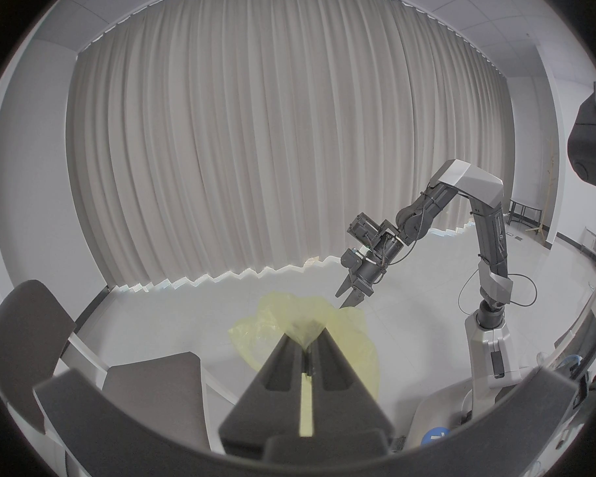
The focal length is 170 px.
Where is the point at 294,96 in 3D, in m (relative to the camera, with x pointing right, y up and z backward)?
(-0.033, 1.030, -1.001)

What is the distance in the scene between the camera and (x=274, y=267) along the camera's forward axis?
1.48 m

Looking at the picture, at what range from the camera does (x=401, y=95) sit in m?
1.04

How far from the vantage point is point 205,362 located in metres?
0.74

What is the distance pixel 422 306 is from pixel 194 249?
181.5cm

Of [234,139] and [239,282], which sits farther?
[239,282]

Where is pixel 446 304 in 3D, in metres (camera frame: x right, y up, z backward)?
(0.984, -0.446, -0.850)

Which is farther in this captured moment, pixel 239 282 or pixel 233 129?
pixel 239 282

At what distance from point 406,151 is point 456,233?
4.281 ft

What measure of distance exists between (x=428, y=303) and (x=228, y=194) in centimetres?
164.8

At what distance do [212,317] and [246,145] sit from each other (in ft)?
4.11

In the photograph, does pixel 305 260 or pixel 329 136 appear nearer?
pixel 329 136

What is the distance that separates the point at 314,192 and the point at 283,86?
82.1cm

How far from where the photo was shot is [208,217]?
1283mm

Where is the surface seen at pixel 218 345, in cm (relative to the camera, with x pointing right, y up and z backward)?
(-46.8, -62.6, -84.5)

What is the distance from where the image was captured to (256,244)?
4.558ft

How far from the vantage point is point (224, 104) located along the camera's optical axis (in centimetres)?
94.5

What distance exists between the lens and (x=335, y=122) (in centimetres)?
107.4

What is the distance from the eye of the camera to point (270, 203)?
127.3cm

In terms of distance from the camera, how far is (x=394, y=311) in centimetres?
92.6

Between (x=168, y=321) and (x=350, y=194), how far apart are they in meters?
1.74
